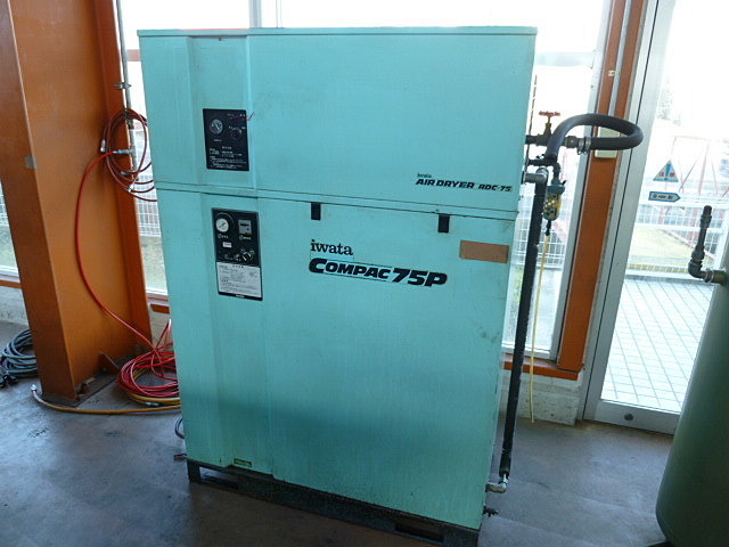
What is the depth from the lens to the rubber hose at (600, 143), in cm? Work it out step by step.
Edges: (546, 149), (643, 133)
Real span across the view ≈ 30.1 cm
Apparent span = sqrt((643 - 546)^2 + (149 - 133)^2) = 98 px
Focal length ≈ 530 px
Distance from the camera = focal length * real span / apparent span = 530 * 30.1 / 98 = 162.8 cm
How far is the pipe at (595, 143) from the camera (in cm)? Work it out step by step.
Edges: (546, 146), (642, 132)
Real span across the view ≈ 29.8 cm
Apparent span = sqrt((642 - 546)^2 + (146 - 132)^2) = 97 px
Distance from the camera = focal length * real span / apparent span = 530 * 29.8 / 97 = 162.8 cm
